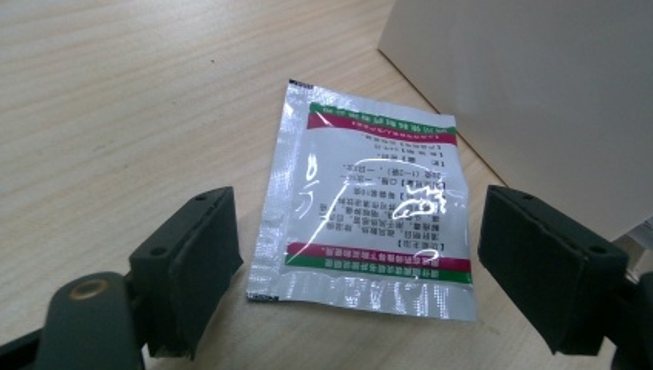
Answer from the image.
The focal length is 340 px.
width check, the foil sachet @ [367, 204] vs 10 cm: is it wider
Yes or no? -> no
From this vantage point, how far off is the foil sachet @ [367, 204] in centimeters? -> 11.1 cm
